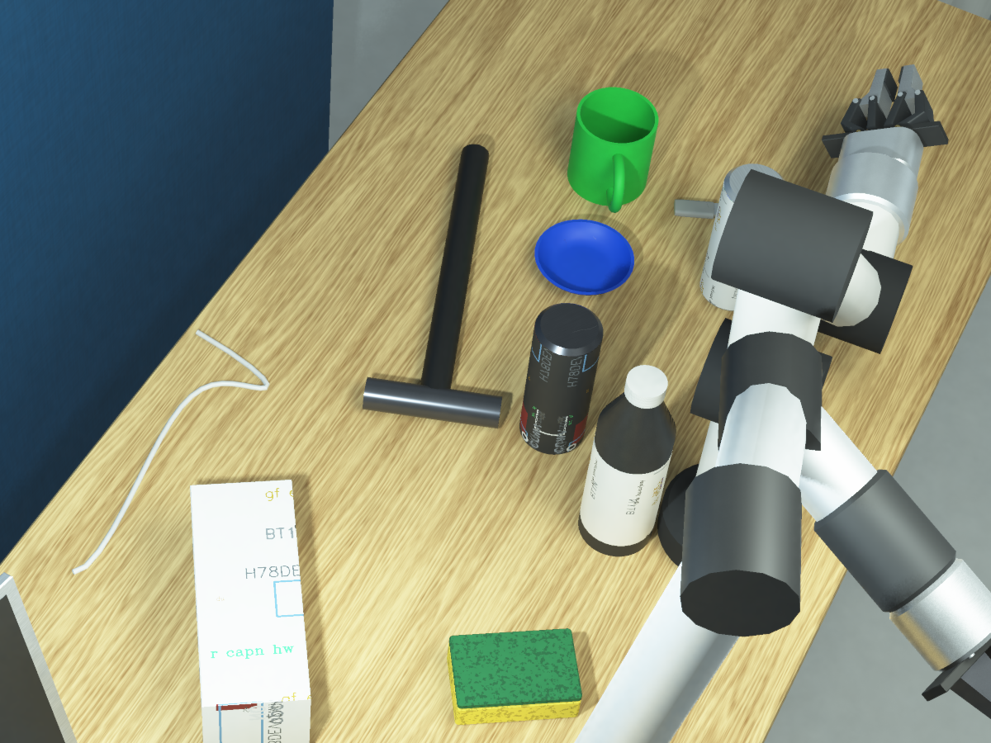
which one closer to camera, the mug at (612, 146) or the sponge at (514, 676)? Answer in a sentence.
Between the mug at (612, 146) and the sponge at (514, 676), the one more in the foreground is the sponge.

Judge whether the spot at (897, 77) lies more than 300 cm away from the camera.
No.

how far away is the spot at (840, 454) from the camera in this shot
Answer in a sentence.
From the viewpoint of this photo, the spot at (840, 454) is 130 cm away.

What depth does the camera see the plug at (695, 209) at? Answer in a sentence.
The plug at (695, 209) has a depth from the camera of 195 cm.

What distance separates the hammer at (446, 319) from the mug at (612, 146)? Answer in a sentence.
Measured point to point, the hammer at (446, 319) and the mug at (612, 146) are 22 cm apart.

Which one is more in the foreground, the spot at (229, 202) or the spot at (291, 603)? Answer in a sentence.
Of the spot at (229, 202) and the spot at (291, 603), the lower depth value goes to the spot at (291, 603).

